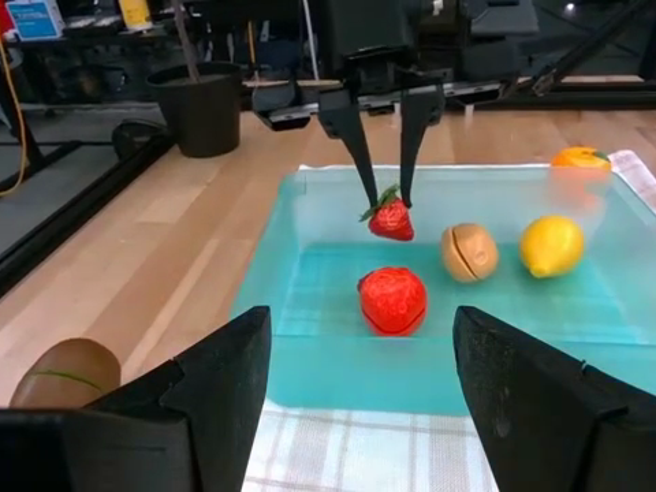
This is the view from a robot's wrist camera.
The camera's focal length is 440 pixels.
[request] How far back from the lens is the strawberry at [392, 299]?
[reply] approx. 27.3 centimeters
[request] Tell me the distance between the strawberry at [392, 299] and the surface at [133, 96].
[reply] approx. 376.2 centimeters
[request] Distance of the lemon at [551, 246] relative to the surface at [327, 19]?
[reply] approx. 21.6 centimeters
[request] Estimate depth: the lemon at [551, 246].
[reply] approx. 31.5 centimeters
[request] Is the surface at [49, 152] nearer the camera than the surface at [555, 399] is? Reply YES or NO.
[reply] NO
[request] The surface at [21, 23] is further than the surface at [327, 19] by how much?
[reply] approx. 155.9 centimeters
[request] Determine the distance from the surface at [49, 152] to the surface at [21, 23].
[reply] approx. 107.4 centimeters
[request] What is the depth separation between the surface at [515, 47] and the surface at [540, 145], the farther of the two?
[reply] approx. 26.0 centimeters
